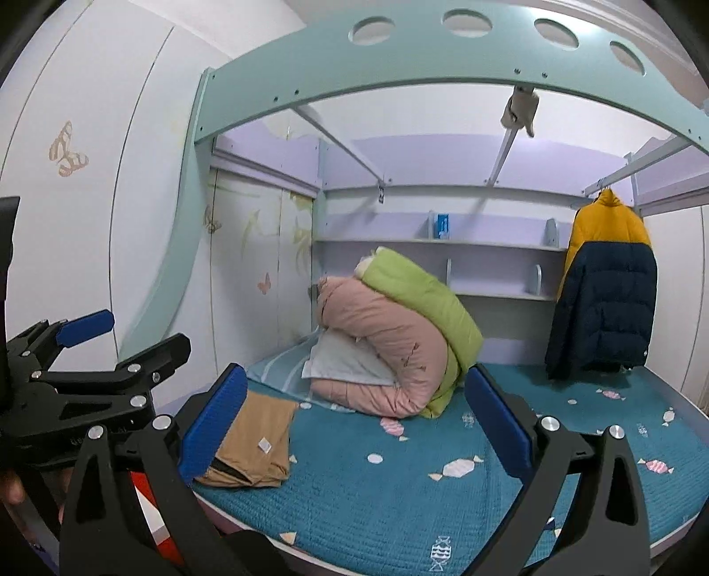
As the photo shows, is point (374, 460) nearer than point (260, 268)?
Yes

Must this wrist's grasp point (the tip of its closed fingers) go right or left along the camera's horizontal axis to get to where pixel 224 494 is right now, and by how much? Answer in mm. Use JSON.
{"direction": "left", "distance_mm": 304}

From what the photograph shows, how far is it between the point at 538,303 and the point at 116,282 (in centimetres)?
177.0

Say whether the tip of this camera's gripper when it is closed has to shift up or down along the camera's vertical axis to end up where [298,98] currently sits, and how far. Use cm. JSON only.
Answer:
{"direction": "up", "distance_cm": 54.3}

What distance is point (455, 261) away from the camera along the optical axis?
133.7 centimetres

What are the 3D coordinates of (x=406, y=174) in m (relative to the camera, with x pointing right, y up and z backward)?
(0.288, 0.623, -1.394)

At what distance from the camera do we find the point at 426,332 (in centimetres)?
98.5

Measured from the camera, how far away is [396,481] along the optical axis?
1.807ft

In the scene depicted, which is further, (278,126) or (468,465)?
(278,126)

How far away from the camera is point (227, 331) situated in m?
1.11

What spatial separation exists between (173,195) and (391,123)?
4.042 feet

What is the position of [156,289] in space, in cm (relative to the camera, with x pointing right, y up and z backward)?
(-64.4, -0.3, -73.7)

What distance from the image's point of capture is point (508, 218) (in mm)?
1215

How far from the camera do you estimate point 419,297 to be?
1073mm

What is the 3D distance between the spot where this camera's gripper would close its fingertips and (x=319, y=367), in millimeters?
935

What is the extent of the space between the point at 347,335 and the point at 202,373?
628mm

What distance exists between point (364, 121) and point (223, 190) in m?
0.97

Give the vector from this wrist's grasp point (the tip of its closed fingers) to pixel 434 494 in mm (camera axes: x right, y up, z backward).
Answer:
(189, -443, -364)

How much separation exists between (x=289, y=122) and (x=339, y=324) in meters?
1.11

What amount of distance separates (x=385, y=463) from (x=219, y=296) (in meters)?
0.89

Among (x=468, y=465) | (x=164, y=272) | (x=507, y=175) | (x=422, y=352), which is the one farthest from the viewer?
(x=507, y=175)

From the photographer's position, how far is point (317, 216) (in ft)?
5.37

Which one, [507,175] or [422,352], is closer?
[422,352]

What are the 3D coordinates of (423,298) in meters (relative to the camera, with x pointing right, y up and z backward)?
(0.277, -0.039, -1.076)

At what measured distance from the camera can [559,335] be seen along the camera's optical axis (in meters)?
0.93

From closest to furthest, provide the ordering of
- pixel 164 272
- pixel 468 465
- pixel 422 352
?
pixel 468 465 → pixel 164 272 → pixel 422 352

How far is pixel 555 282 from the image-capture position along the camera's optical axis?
1.10m
